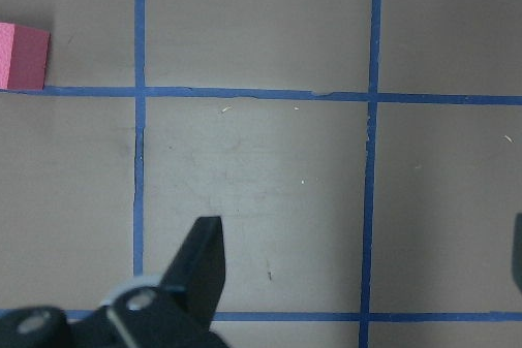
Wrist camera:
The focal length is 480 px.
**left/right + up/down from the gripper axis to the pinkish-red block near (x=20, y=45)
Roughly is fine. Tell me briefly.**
Move the gripper 305 mm left and 37 mm up.

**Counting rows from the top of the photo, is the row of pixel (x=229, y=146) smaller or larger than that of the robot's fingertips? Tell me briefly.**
The row number is smaller for pixel (x=229, y=146).

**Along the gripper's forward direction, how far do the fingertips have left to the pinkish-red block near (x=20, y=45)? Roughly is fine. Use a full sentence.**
The forward offset of the pinkish-red block near (x=20, y=45) from the gripper's fingertips along the gripper's axis is 290 mm.

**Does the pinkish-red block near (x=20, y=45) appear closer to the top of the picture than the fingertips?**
Yes.

